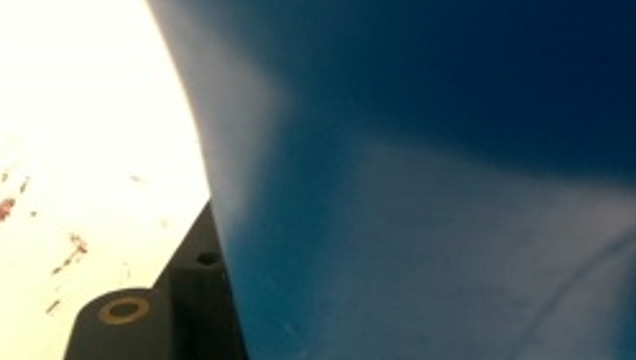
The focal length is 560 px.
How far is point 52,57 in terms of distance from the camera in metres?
0.249

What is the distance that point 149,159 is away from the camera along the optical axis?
0.698ft

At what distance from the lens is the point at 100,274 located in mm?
183

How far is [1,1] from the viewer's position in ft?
0.898

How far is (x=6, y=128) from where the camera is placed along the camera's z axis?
223mm

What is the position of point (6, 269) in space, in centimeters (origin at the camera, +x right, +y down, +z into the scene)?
(-10.1, 2.9, 18.5)

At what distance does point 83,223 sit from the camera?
196 millimetres

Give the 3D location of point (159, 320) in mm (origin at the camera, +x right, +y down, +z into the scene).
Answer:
(-20, 18, 73)

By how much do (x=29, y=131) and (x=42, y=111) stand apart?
0.011 metres

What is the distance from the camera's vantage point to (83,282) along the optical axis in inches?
7.16

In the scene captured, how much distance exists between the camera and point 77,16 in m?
0.266

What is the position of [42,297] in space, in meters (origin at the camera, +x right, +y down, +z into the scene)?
(-0.086, 0.037, 0.179)

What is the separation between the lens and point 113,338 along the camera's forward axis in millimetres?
69
